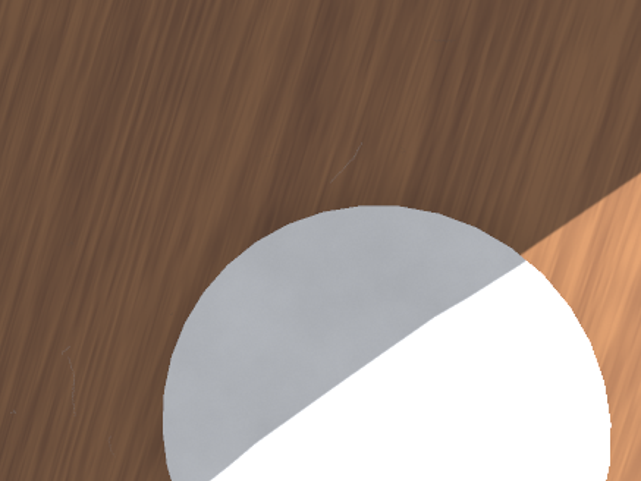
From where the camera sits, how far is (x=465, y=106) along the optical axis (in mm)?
396

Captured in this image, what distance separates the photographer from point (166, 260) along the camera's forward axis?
0.41m

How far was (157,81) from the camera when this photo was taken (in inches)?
16.51

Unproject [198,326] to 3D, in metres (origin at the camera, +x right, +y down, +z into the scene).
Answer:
(-0.055, 0.039, 0.392)

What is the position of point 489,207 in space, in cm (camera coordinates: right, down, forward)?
(7.3, -1.4, 39.1)

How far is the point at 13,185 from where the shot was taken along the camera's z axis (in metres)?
0.43

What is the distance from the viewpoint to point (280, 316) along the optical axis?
15.50 inches

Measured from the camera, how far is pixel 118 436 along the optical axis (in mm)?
409

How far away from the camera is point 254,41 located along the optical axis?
41.3 centimetres

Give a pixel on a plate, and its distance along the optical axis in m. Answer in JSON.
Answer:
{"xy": [386, 424], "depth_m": 0.387}

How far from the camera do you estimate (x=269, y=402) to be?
1.297 ft
